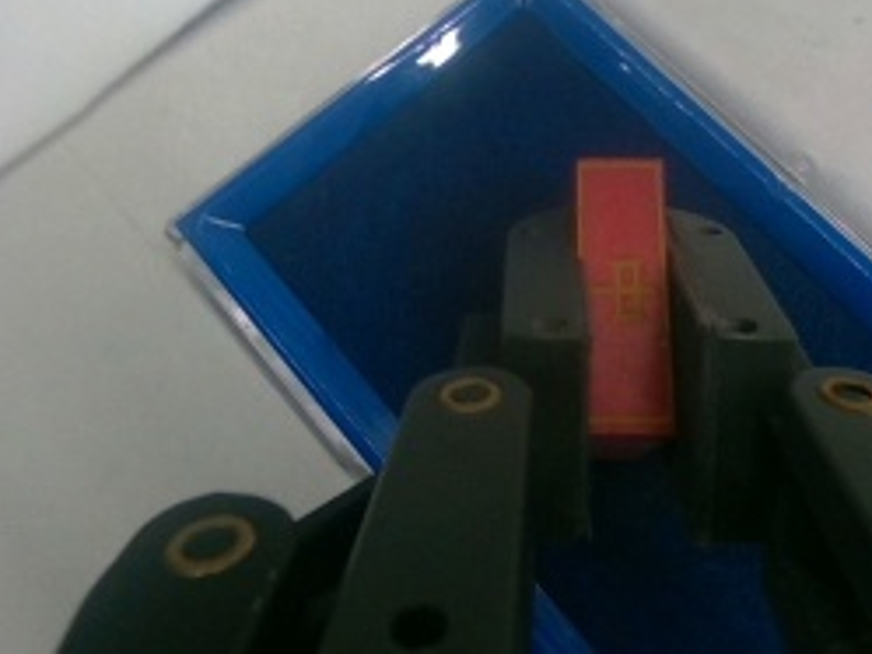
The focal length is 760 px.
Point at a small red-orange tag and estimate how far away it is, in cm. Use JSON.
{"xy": [625, 288], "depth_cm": 9.2}
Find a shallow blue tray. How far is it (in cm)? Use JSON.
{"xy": [348, 145], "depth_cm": 13.5}
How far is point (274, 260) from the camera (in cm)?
12.8
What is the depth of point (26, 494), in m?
0.13
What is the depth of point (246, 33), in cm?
16.2
